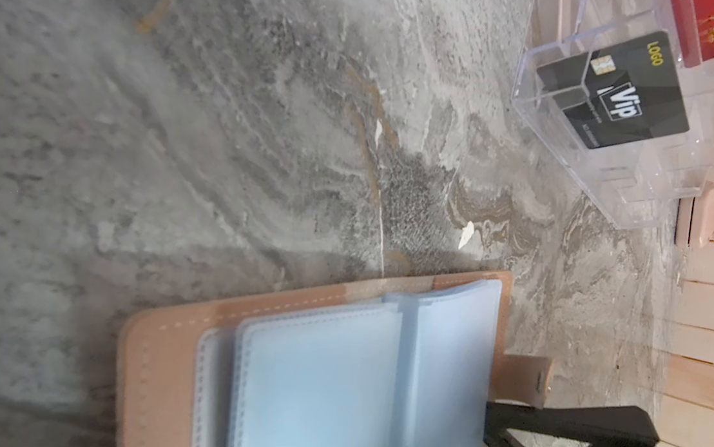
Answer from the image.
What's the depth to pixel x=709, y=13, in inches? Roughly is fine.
7 inches
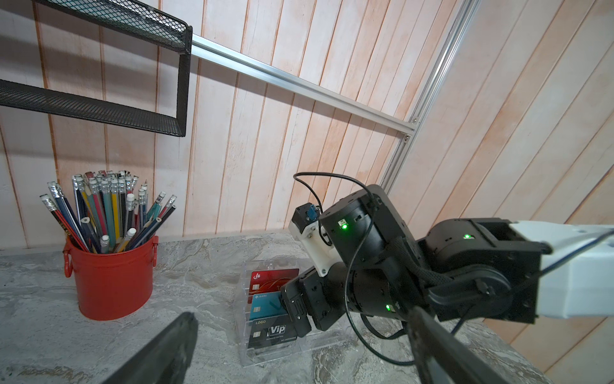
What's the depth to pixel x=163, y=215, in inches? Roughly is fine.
12 inches
